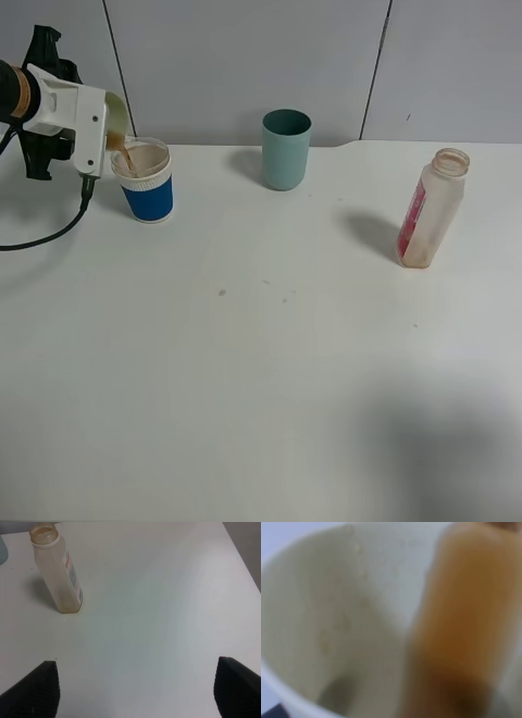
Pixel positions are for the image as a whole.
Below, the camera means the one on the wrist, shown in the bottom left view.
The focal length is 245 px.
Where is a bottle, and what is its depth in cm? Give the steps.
Location: (57, 571)
Edge pixels: (40, 574), (72, 563)
Apparent size = sqrt((72 - 40)**2 + (574 - 563)**2) = 34 px
Real size ~ 4.8 cm
Depth = focal length * real size / apparent size = 245 * 4.8 / 34 = 34.6 cm
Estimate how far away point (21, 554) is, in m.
0.517
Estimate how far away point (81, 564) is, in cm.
48.8
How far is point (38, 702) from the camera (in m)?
0.094
